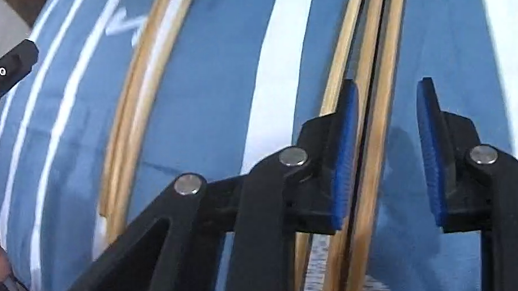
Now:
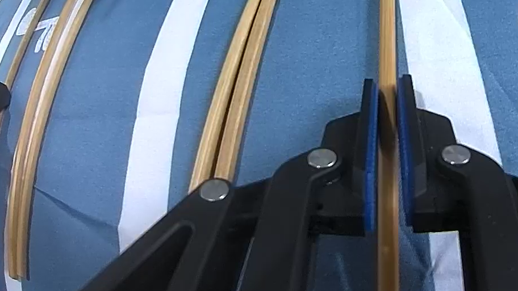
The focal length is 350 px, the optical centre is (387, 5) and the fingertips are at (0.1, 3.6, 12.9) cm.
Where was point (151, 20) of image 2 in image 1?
[259, 8]
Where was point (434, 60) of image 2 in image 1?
[510, 23]
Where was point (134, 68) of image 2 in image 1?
[249, 49]
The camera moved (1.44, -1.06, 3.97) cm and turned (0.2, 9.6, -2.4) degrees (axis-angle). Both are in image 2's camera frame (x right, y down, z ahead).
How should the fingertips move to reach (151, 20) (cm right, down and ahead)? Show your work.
Match in image 1: (259, 8)
Lens distortion: too large to triangulate
Estimated depth: about 17.0 cm
Right of the camera: about -13.8 cm
Down from the camera: about 0.9 cm
From the fingertips = (right, down, depth) - fingertips = (-13.8, 0.9, 17.0) - (0.1, 3.6, 12.9) = (-13.9, -2.7, 4.1) cm
If I closed now, would that point be between the fingertips? no
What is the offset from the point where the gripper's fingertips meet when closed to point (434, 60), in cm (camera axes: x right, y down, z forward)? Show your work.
Match in image 1: (510, 23)
Lens distortion: small
Without the rotation = (510, 23) rotated by (-0.2, -9.6, 2.4) degrees = (446, 27)
Parallax in y = 27 - 60 = -33 px
Pixels from centre = 27 - 5 = 22 px
Depth = (focal length * move down - pixels from centre * move ahead) / parallax = (350 * (-1.06) - 22 * 3.97) / (-33) = (-371 - 87.34) / (-33) = -458.34 / (-33) = 13.9 cm
Right of the camera = (x - centre x) * depth / focal length = (434 - 387) * 13.9 / 350 = 1.9 cm
Down from the camera = (y - centre y) * depth / focal length = (60 - 5) * 13.9 / 350 = 2.2 cm
From the fingertips = (right, down, depth) - fingertips = (1.9, 2.2, 13.9) - (0.1, 3.6, 12.9) = (1.8, -1.4, 1.0) cm
If I closed now, would that point be between the fingertips? maybe
